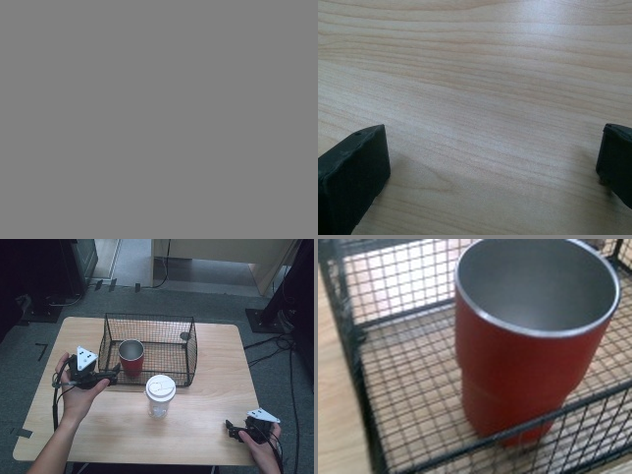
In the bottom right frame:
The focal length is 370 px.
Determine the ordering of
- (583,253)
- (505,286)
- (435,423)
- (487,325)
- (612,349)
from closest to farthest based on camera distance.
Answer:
1. (487,325)
2. (583,253)
3. (505,286)
4. (435,423)
5. (612,349)

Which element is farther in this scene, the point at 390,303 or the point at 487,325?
the point at 390,303

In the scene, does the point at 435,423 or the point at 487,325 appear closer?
the point at 487,325

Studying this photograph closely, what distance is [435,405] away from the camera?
309 millimetres

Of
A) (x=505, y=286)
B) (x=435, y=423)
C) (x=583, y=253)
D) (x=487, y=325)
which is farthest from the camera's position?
(x=435, y=423)

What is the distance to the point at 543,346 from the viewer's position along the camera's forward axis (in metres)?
0.177

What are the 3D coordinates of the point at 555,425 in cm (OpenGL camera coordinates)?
(6.3, -5.4, -30.5)

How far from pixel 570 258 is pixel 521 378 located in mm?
82

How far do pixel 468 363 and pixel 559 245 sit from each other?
9.0 cm

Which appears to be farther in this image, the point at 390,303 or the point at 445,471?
the point at 390,303

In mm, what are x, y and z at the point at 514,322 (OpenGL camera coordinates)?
(27, 25, -263)

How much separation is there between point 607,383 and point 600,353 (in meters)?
0.035

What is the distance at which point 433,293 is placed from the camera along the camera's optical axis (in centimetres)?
40.5

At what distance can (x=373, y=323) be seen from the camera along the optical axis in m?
0.363

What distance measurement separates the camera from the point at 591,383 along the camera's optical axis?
0.331 metres

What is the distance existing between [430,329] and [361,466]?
146 mm

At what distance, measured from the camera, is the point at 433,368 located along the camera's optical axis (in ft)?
1.098

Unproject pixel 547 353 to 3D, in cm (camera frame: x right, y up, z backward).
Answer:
(3.4, 0.2, -18.1)

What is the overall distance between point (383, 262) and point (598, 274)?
1.024ft

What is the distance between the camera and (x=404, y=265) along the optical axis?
17.52 inches

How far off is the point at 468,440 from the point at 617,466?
0.360 ft

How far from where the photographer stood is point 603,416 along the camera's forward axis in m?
0.312

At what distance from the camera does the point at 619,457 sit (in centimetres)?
28.7
